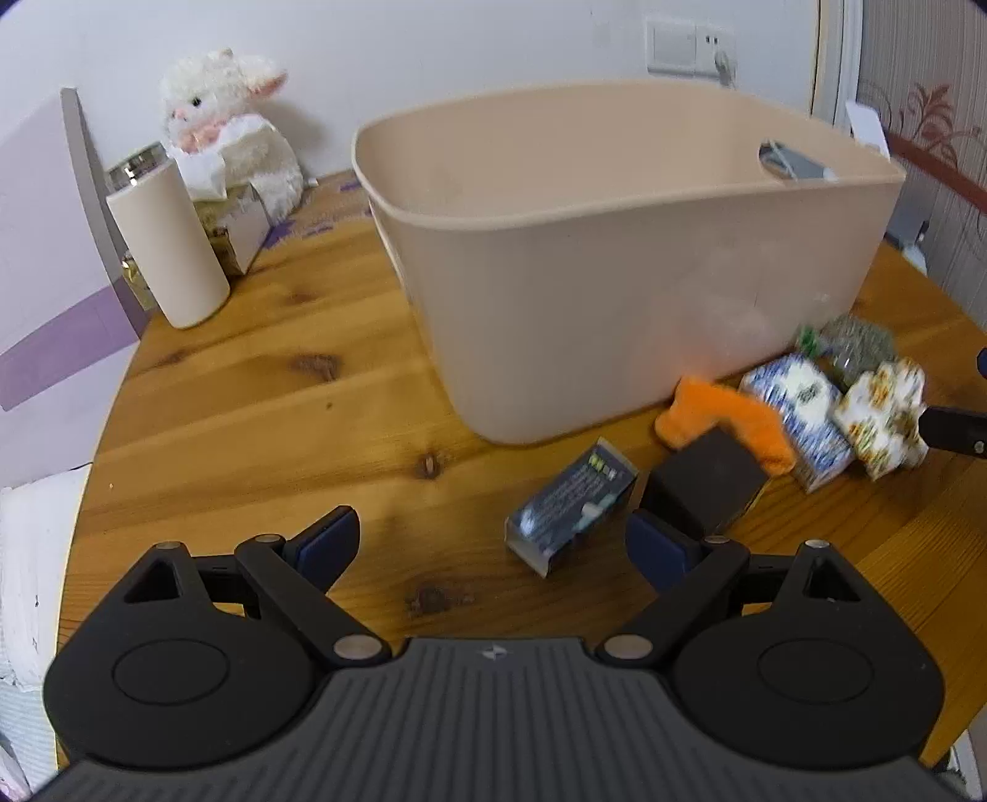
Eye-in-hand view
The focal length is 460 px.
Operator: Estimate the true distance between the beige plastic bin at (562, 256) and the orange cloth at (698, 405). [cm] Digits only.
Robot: 9.4
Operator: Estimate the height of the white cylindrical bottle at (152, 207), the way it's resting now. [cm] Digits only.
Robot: 14.6
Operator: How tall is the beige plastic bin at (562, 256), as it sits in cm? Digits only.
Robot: 12.1
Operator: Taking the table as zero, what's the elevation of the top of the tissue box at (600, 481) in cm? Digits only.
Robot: 2.5
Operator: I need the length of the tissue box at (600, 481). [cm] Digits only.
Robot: 5.6
